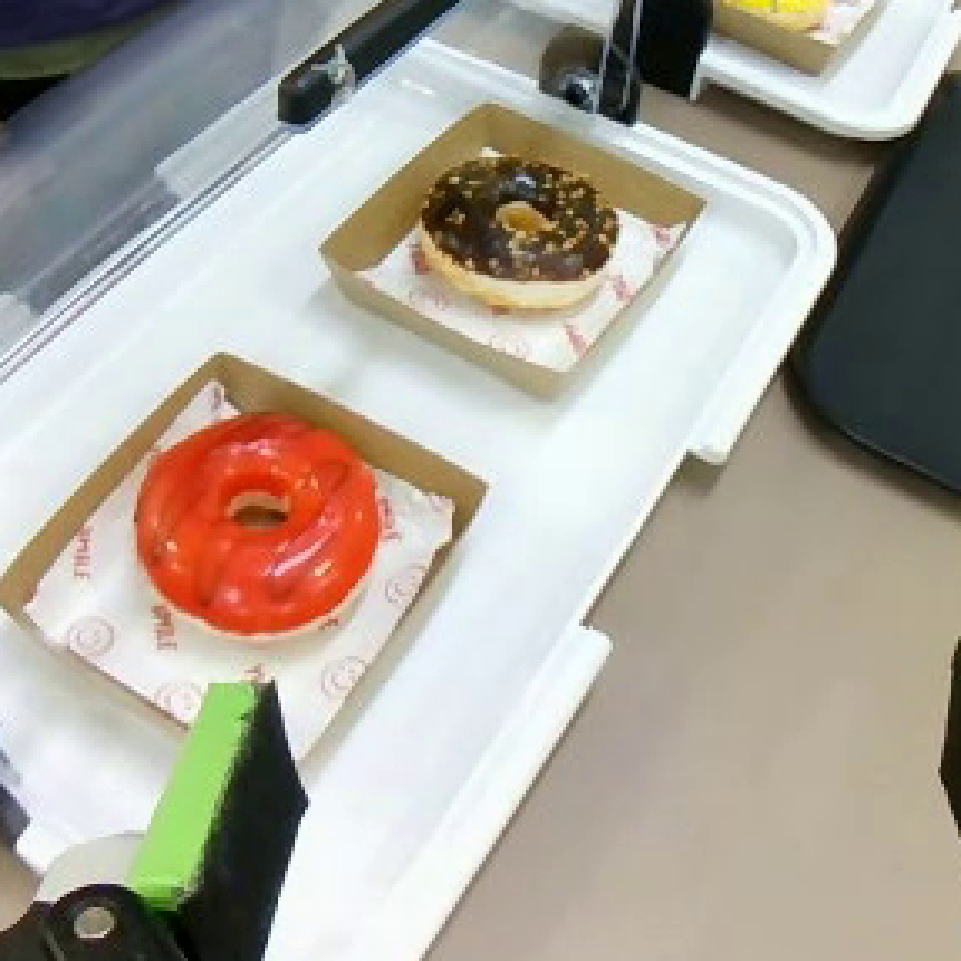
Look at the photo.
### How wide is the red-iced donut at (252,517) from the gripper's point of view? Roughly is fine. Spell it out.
Nine centimetres

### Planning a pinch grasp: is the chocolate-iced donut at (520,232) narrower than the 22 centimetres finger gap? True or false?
True

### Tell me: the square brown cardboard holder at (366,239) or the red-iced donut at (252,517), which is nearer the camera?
The red-iced donut

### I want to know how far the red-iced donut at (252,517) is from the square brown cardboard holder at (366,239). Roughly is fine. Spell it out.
Seventeen centimetres

